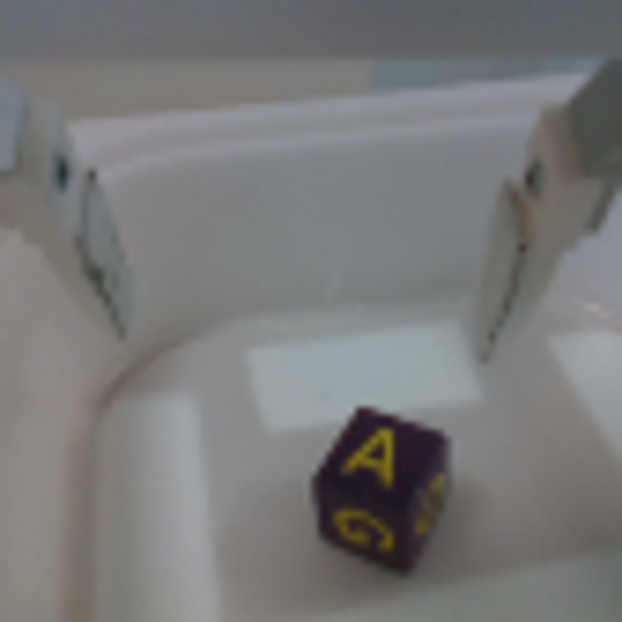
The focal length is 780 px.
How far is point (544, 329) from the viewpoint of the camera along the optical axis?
350mm

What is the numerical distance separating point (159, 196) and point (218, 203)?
25mm

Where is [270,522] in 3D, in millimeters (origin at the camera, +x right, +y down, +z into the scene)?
(-17, 75, 280)

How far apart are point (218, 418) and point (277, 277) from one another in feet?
0.239

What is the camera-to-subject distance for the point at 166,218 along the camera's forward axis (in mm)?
322

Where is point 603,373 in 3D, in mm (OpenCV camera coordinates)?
(120, 26, 329)

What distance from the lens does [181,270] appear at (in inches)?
13.34

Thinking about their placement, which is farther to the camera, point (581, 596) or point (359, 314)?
point (359, 314)

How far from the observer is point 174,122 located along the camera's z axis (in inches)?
12.56

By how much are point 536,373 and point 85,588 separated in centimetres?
19.4

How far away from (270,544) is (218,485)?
0.106 feet

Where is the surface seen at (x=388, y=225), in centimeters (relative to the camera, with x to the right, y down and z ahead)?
(3.1, -3.8, 34.5)

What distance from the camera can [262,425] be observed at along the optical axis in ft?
1.026

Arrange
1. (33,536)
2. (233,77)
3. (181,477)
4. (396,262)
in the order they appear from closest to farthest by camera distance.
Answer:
1. (33,536)
2. (181,477)
3. (396,262)
4. (233,77)

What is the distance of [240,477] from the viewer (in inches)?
11.59

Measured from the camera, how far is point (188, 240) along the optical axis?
0.331 metres

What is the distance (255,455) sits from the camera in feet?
0.991

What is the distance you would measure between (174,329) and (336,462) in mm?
121

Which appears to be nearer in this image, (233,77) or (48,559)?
(48,559)

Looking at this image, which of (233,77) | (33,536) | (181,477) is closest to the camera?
(33,536)

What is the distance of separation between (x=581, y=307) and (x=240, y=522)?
0.186 metres

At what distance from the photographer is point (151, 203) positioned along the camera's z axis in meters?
0.316
